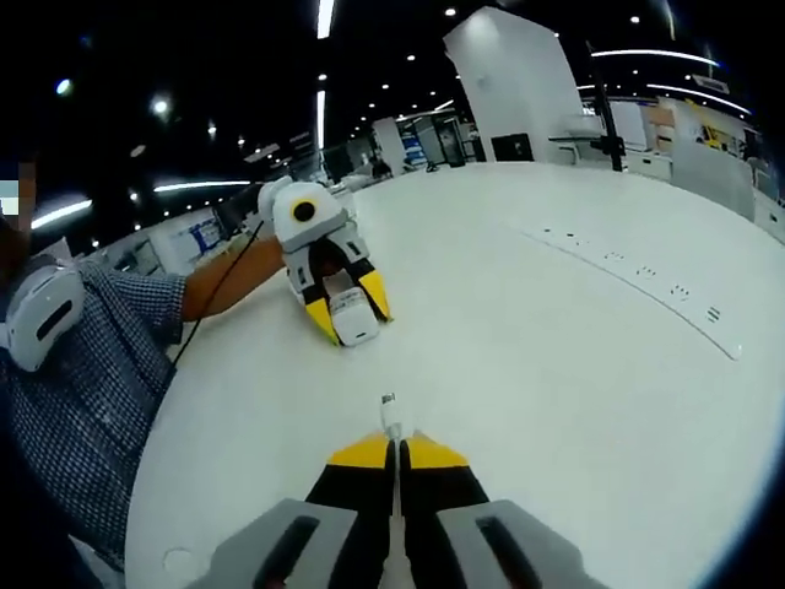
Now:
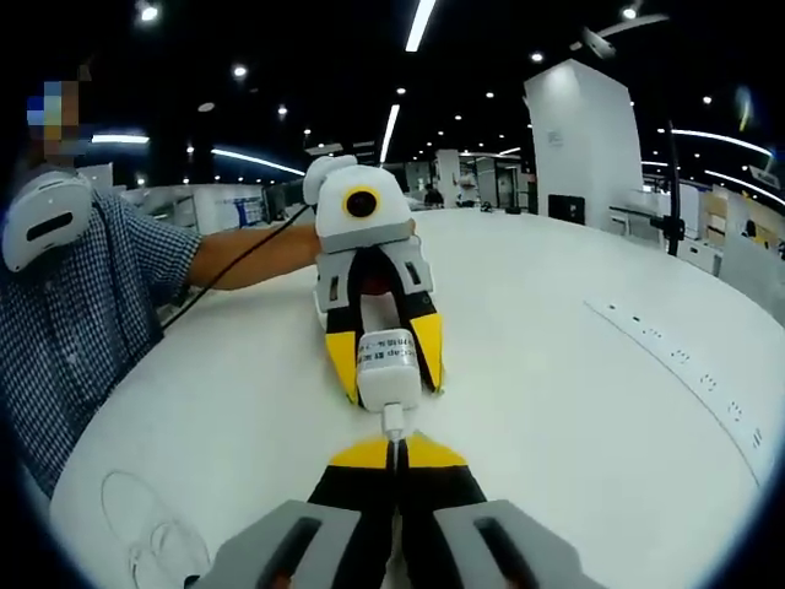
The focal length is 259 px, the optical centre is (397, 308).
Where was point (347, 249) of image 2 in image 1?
[303, 245]
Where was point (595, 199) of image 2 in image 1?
[537, 132]
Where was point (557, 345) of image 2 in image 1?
[489, 268]
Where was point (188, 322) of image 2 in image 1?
[191, 347]
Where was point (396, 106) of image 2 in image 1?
[321, 92]
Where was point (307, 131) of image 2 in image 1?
[241, 142]
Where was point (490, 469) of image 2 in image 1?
[441, 364]
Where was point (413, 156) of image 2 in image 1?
[351, 134]
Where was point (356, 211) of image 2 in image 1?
[302, 217]
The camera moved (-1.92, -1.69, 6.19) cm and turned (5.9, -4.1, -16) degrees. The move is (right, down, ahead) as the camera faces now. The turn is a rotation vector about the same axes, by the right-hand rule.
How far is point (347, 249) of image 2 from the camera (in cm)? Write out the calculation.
Same point in image 1: (303, 245)
Lens distortion: small
With the camera's turn undone = (303, 245) rotated by (-5.9, 4.1, 16) degrees = (341, 254)
Shift in x = 341 - 347 = -6 px, too small to triangulate
Estimated depth ≈ 21.2 cm
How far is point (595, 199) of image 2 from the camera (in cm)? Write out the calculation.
Same point in image 1: (537, 132)
Lens distortion: too large to triangulate
Estimated depth ≈ 184.0 cm
